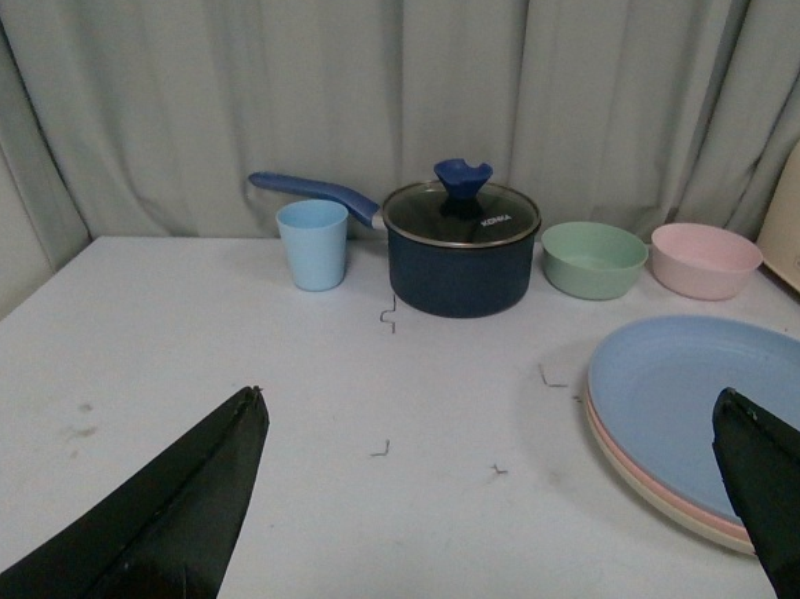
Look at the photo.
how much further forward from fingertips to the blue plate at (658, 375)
0.297 meters more.
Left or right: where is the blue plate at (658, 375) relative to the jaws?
Going by the photo, right.
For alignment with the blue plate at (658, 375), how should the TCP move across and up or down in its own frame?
Go 0.195 meters to the right and 0.247 meters down.
